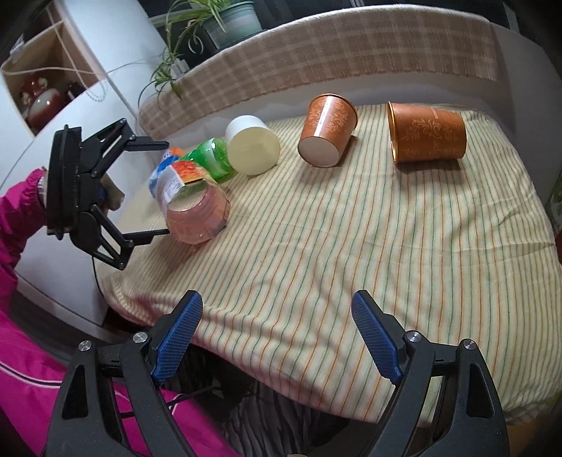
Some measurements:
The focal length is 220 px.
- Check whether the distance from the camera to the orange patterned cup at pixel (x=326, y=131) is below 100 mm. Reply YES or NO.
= NO
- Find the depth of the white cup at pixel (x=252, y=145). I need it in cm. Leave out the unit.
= 27.3
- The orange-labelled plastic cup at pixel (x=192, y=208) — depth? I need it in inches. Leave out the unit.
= 8.7
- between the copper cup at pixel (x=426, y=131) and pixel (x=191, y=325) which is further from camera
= copper cup at pixel (x=426, y=131)
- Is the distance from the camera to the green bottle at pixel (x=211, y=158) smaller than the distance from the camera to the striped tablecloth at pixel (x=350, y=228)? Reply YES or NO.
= NO
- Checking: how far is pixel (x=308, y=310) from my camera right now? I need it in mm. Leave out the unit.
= 160
